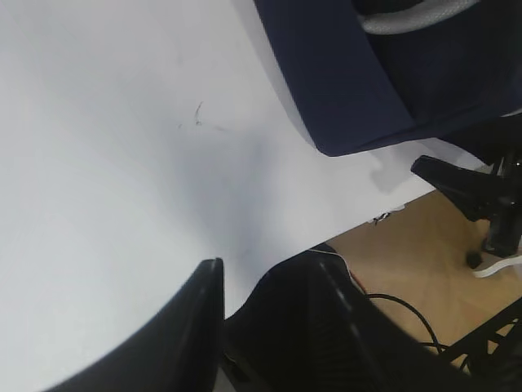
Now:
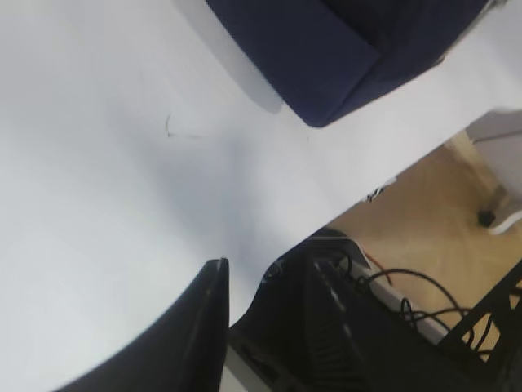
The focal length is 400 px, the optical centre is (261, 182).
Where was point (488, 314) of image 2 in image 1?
[465, 355]
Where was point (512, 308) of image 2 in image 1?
[489, 353]
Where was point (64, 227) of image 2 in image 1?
[79, 194]
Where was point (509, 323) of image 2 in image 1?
[484, 367]
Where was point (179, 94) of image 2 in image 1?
[212, 86]
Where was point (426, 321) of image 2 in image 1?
hidden
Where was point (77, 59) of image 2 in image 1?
[122, 33]
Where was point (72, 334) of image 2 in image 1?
[67, 300]
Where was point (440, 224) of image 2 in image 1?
[429, 258]
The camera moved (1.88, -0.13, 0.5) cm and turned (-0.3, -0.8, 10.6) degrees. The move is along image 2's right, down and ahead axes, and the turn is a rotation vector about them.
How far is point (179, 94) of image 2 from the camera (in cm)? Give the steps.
In image 1: (212, 86)
Lens distortion: small
Corrected for the turn = (212, 86) rotated by (0.3, 0.8, -10.6) degrees = (201, 94)
Parallax in x = 201 - 179 = 22 px
Pixels from centre = 201 - 261 = -60 px
Depth = (focal length * move right - pixels from centre * move ahead) / parallax = (400 * 1.88 - (-60) * 0.5) / 22 = (752 - (-30)) / 22 = 782 / 22 = 35.5 cm
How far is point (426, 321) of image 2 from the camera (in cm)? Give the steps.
In image 1: hidden, so can't triangulate
Depth ~ 68.2 cm
